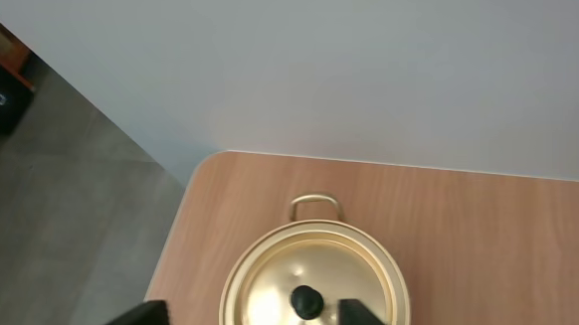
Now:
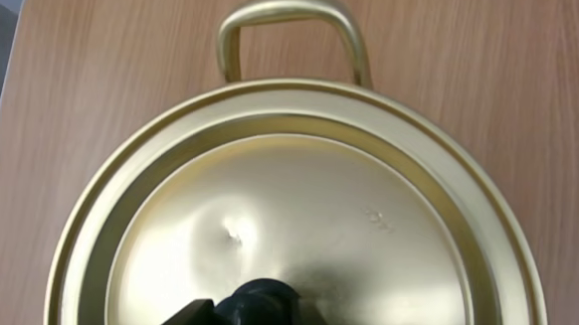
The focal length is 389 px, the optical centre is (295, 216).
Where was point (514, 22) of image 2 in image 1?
[424, 197]
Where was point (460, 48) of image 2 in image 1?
[400, 207]
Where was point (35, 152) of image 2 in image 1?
[190, 245]
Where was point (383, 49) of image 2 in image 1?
[366, 205]
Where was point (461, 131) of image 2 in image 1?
[401, 243]
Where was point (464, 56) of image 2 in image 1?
[402, 210]
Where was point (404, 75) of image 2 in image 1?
[375, 217]
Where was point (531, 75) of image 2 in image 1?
[432, 220]
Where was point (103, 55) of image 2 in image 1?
[231, 201]
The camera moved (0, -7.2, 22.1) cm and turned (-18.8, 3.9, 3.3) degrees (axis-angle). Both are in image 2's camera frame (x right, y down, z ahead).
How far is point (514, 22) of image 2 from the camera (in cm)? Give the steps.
Match in image 1: (424, 197)
Lens distortion: small
Without the rotation = (424, 197) rotated by (18.8, -3.9, -3.3) degrees = (398, 57)
Parallax in x = 398 - 514 = -116 px
Pixels from centre = 398 - 295 = 103 px
Depth = (focal length × move right - pixels from centre × move ahead) / parallax = (389 × 0 - 103 × 22.1) / (-116) = (0 - 2276.3) / (-116) = -2276.3 / (-116) = 19.6 cm
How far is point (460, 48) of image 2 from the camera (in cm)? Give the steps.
Match in image 1: (400, 207)
Lens distortion: small
Without the rotation = (400, 207) rotated by (18.8, -3.9, -3.3) degrees = (373, 69)
Parallax in x = 373 - 460 = -87 px
Pixels from centre = 373 - 295 = 78 px
Depth = (focal length × move right - pixels from centre × move ahead) / parallax = (389 × 0 - 78 × 22.1) / (-87) = (0 - 1723.8) / (-87) = -1723.8 / (-87) = 19.8 cm
